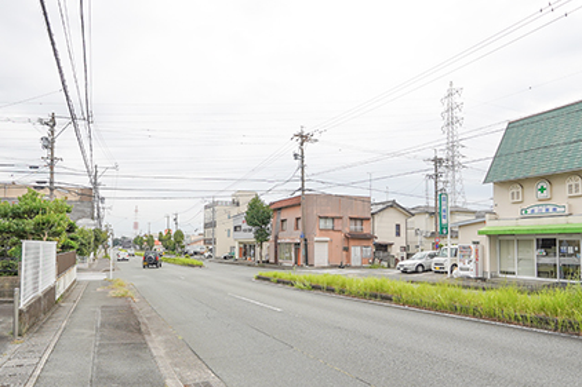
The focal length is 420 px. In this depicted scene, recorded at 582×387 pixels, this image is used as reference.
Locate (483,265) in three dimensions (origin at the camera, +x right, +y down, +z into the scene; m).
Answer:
(10.75, 4.18, 24.64)

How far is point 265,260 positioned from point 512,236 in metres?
33.4

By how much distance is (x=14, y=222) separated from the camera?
42.6 ft

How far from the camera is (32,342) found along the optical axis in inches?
273

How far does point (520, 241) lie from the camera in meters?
23.4

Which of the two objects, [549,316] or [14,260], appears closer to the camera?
[549,316]

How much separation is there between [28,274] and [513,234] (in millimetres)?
22880

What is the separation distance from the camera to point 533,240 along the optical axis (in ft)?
74.6

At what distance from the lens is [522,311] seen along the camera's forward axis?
9556 millimetres

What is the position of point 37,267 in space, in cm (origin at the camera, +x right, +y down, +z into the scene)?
(-584, 172, 905)

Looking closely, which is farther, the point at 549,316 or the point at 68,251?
the point at 68,251

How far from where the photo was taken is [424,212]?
172 feet

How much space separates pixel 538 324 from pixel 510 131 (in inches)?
707

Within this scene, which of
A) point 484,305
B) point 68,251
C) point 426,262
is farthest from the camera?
point 426,262

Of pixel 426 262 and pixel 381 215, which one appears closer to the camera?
pixel 426 262

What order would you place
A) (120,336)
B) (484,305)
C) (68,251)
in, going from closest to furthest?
1. (120,336)
2. (484,305)
3. (68,251)

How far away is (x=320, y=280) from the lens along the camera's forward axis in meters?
18.1

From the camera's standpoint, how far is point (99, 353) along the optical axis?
6.53 m

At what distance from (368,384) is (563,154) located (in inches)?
792

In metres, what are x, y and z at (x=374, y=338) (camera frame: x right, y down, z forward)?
(1.56, 2.78, 7.95)

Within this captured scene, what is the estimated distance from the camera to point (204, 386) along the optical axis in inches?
208

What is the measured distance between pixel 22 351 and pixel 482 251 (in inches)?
942

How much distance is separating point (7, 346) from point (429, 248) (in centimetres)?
4976
